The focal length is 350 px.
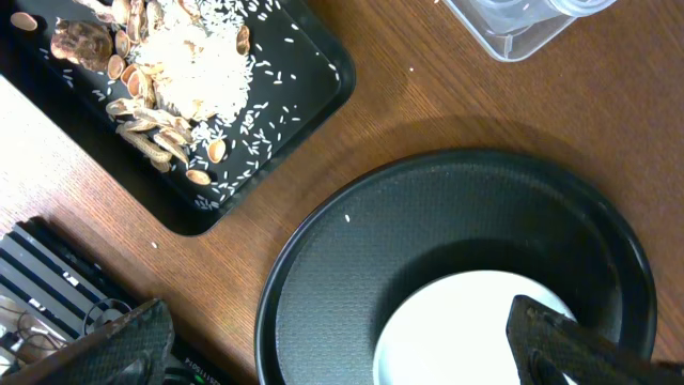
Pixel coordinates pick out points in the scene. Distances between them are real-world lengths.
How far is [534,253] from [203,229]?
0.965ft

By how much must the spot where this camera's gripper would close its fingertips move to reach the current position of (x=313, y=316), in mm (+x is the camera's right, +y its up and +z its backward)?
(-27, -82, -232)

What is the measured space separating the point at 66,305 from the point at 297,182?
0.231m

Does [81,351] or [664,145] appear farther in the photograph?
[664,145]

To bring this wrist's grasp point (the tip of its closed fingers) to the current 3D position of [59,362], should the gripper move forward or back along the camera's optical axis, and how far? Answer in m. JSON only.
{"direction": "back", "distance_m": 0.034}

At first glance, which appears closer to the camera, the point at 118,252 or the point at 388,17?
the point at 388,17

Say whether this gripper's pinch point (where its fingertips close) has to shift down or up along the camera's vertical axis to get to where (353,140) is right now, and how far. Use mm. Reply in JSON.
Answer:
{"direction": "up", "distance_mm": 79}

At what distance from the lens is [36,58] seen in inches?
10.83

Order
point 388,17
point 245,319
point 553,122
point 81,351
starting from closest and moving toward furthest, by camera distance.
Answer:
point 81,351 < point 388,17 < point 553,122 < point 245,319

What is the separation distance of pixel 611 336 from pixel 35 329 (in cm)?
55.0

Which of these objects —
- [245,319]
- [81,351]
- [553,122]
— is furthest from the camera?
[245,319]

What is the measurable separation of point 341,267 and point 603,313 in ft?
0.850

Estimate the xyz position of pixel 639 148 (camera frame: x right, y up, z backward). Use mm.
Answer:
(262, 40, -304)

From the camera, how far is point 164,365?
92 mm

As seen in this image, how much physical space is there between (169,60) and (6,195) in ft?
0.628

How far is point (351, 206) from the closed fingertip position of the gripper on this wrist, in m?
0.211

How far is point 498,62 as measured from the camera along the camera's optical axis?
28.6cm

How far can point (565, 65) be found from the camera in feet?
0.943

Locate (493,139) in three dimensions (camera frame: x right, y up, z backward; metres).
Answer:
(0.129, 0.047, -0.299)

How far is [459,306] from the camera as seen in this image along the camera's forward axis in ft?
1.049

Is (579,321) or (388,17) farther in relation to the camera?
(579,321)

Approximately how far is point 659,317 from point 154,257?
489 millimetres

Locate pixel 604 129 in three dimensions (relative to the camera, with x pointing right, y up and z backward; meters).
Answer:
(0.227, 0.056, -0.299)

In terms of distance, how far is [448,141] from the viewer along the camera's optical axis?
0.299m

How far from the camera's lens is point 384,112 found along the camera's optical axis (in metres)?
0.292

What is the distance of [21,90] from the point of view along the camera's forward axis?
0.249 metres

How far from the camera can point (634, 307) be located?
12.75 inches
